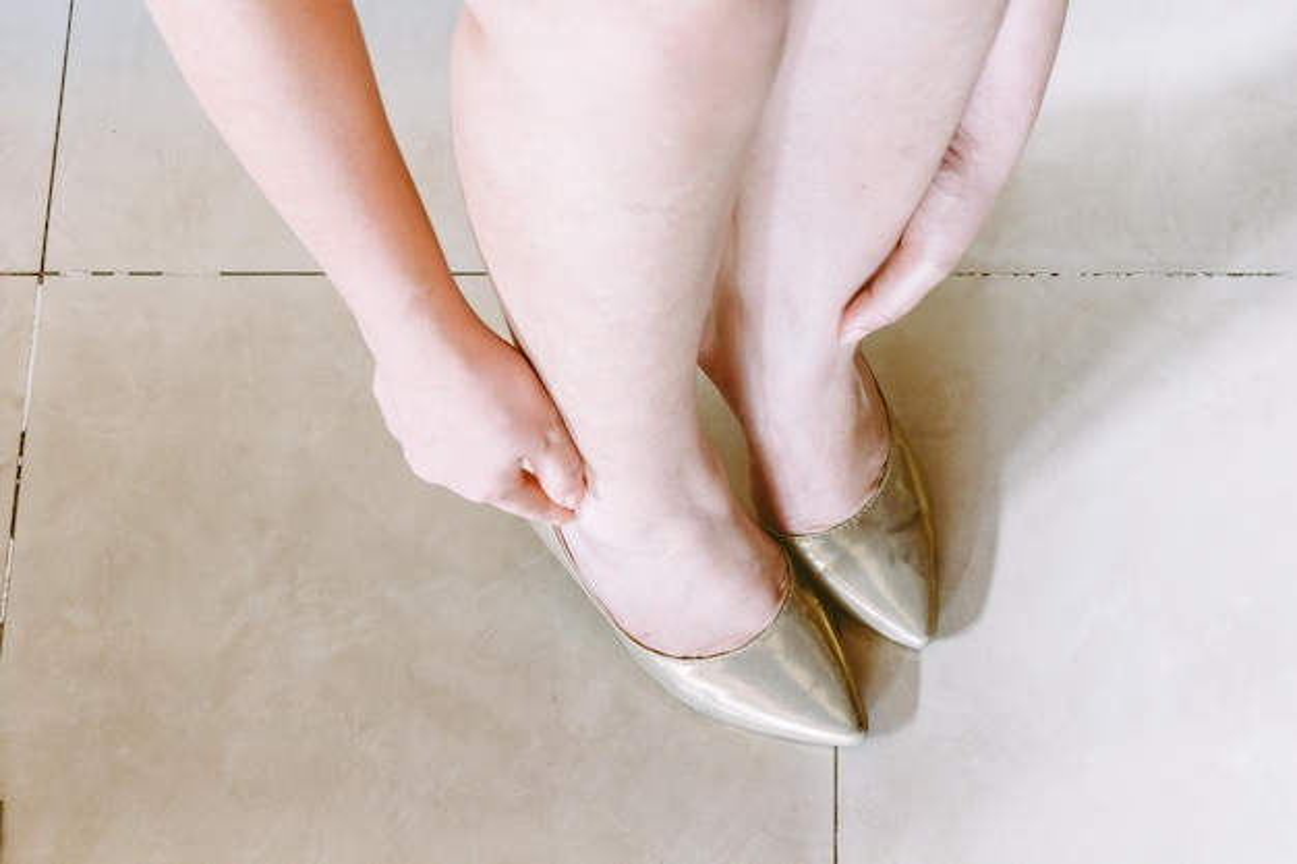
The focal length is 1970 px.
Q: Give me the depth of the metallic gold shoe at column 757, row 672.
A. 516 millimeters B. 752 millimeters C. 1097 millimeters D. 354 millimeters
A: C
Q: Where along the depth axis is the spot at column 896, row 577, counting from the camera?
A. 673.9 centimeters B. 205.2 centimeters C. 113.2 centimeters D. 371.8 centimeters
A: C
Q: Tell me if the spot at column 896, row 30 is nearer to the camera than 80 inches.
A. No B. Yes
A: B
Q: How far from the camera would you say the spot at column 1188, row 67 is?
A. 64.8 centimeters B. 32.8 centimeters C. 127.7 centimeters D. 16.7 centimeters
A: C
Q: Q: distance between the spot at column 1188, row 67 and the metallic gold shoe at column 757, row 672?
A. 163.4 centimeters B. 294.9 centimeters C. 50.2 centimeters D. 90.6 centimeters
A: C
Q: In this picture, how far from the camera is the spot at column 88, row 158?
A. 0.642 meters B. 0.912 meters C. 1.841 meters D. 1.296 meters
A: D
